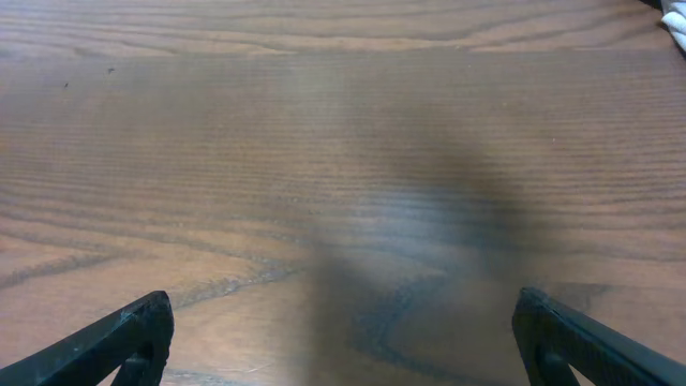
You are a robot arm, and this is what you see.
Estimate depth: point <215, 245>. 8.0 inches
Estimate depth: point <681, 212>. 7.5 inches
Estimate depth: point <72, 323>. 7.4 inches
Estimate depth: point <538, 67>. 10.1 inches
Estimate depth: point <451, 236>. 7.7 inches
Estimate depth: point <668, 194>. 7.8 inches
